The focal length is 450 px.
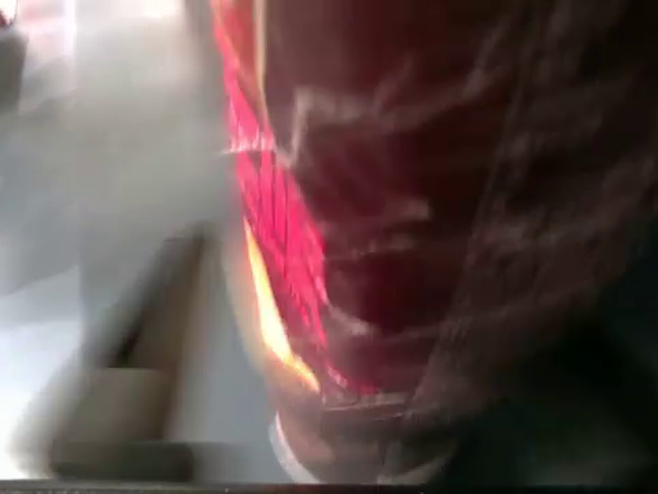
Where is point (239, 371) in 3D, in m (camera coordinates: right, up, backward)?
(-0.040, -0.056, -0.199)

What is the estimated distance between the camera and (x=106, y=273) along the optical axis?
24.1cm

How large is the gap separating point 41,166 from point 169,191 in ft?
0.346

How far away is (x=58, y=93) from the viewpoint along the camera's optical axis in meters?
0.354

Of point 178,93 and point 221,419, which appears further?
point 178,93

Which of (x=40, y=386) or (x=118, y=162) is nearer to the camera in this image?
(x=40, y=386)

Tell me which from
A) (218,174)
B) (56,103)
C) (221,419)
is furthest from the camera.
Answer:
(56,103)

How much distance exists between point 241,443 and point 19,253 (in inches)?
7.10

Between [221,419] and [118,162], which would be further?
[118,162]

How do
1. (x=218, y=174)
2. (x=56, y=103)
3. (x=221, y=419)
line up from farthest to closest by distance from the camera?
(x=56, y=103) → (x=218, y=174) → (x=221, y=419)

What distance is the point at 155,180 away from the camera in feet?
0.951

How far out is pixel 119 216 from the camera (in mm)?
271

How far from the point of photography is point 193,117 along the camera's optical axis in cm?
30.7

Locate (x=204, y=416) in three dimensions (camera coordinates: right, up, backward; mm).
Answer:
(-52, -71, -186)

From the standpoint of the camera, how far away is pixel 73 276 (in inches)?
9.46

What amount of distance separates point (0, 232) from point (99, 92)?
0.431 feet

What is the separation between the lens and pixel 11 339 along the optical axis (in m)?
0.214

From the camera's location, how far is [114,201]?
28.1 cm

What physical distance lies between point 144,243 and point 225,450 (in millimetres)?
132

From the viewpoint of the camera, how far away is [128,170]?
298 mm

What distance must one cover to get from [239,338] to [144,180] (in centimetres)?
14.3

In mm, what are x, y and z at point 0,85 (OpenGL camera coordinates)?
(-277, 136, -366)

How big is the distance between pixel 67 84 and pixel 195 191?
0.168 m
